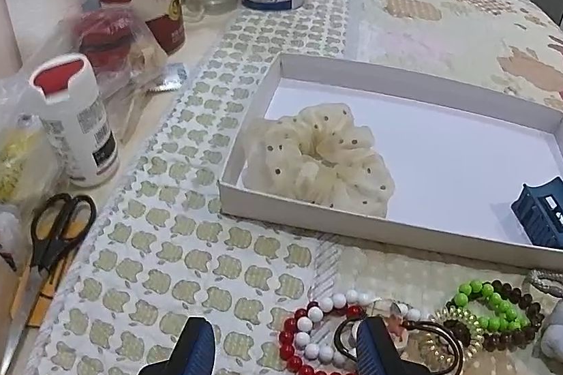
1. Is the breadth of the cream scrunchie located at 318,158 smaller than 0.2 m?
yes
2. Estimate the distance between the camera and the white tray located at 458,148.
0.384 m
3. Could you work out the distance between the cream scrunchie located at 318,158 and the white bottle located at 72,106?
0.199 m
